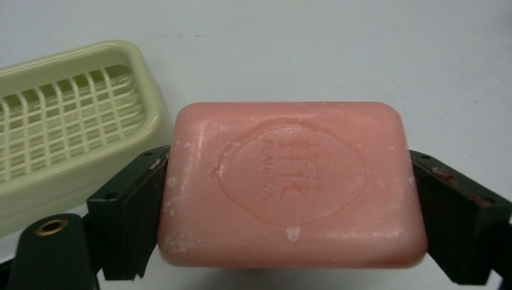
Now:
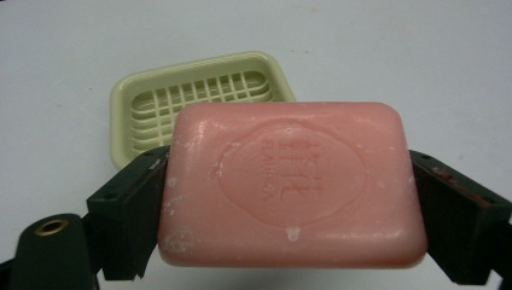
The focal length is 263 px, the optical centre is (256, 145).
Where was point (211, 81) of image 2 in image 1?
[67, 83]
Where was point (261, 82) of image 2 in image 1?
[129, 78]
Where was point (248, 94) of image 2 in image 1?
[110, 94]
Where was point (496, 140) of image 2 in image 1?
[405, 111]
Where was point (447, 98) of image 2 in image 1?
[354, 70]
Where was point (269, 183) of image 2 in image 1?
moved
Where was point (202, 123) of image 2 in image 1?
moved
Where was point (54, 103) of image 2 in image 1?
out of view
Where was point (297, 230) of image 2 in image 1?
moved
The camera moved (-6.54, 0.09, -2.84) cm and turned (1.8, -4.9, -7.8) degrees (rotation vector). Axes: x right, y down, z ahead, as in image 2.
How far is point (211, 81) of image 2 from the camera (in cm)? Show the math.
Match in image 1: (67, 83)
Lens distortion: small
With the camera's turn undone = (67, 83) rotated by (-1.8, 4.9, 7.8) degrees = (109, 73)
Shift in x = 109 - 211 = -102 px
Pixels from centre = 109 - 256 = -147 px
Depth = (focal length * move right - pixels from centre * move ahead) / shift = (263 * (-6.54) - (-147) * (-2.84)) / (-102) = (-1720.02 - 417.48) / (-102) = -2137.5 / (-102) = 21.0 cm
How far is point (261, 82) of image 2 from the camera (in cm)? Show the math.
Match in image 1: (129, 78)
Lens distortion: small
With the camera's turn undone = (129, 78) rotated by (-1.8, 4.9, 7.8) degrees = (166, 75)
Shift in x = 166 - 261 = -95 px
Pixels from centre = 166 - 256 = -90 px
Depth = (focal length * move right - pixels from centre * move ahead) / shift = (263 * (-6.54) - (-90) * (-2.84)) / (-95) = (-1720.02 - 255.6) / (-95) = -1975.62 / (-95) = 20.8 cm
